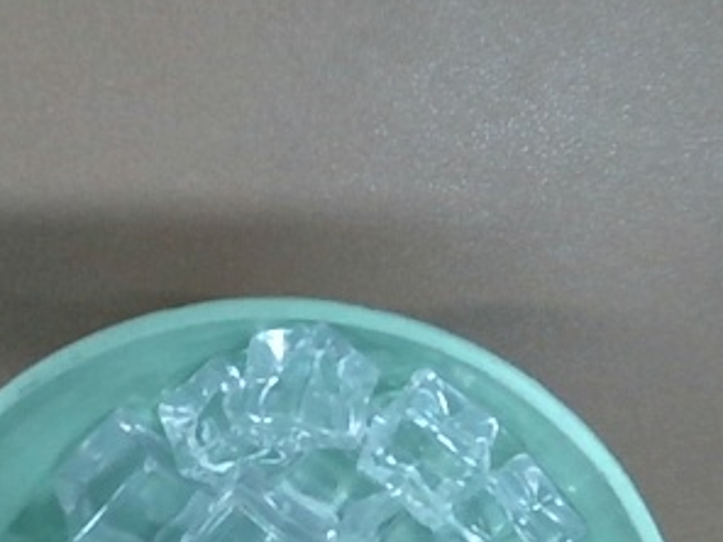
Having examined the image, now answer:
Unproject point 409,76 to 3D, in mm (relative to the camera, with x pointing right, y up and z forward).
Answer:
(9, 38, 190)

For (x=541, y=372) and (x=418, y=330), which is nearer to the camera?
(x=418, y=330)

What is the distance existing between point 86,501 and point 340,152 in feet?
0.272

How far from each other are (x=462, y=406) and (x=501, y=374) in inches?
0.75

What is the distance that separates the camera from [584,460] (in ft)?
0.487

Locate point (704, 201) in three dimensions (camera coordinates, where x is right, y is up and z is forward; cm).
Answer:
(7.0, 1.4, 19.3)

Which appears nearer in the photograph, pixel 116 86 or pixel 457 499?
pixel 457 499

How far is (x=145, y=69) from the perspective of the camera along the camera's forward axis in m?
0.189

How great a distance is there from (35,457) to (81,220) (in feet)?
0.169

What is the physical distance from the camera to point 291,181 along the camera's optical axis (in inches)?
7.54

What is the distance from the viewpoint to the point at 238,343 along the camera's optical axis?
15.9 cm

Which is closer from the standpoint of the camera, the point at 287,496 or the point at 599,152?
the point at 287,496

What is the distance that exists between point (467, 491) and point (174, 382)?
0.055 meters

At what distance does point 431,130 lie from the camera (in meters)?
0.191

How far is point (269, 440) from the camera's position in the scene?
0.544ft

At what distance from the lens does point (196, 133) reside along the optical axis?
0.190 m

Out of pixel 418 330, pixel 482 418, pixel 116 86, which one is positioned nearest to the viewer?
pixel 418 330

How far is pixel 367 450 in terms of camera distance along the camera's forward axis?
0.165 m

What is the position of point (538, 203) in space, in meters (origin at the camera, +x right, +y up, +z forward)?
(0.036, 0.013, 0.193)

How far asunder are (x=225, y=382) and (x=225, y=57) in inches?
2.62

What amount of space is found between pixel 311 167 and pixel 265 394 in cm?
5.1

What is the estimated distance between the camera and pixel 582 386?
0.196 metres

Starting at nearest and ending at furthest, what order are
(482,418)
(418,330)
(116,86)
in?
1. (418,330)
2. (482,418)
3. (116,86)
